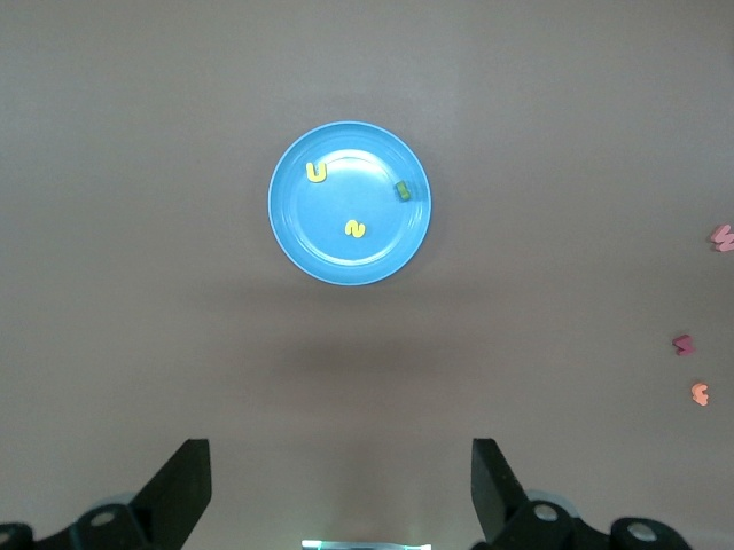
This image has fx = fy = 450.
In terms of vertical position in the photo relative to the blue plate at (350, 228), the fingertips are further down.
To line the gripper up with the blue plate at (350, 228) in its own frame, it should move 1.6 cm left and 9.2 cm up.
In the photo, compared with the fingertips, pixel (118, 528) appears lower.
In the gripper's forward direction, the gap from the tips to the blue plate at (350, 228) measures 40.8 cm.
